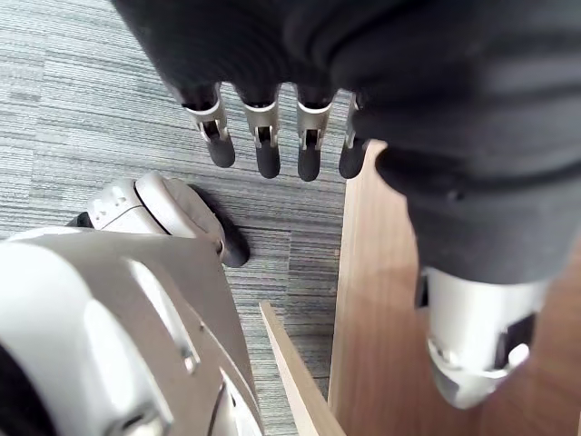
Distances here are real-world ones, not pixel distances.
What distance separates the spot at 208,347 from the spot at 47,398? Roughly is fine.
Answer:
3 inches.
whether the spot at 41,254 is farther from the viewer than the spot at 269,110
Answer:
No.
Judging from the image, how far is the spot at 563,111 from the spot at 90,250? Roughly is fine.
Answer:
5 inches.
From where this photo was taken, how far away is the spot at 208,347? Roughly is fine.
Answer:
5 inches.
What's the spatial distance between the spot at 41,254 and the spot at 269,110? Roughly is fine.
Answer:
4 inches.
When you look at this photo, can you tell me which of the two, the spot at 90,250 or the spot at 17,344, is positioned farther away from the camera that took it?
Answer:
The spot at 90,250.
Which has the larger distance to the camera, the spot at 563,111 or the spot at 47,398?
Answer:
The spot at 47,398.
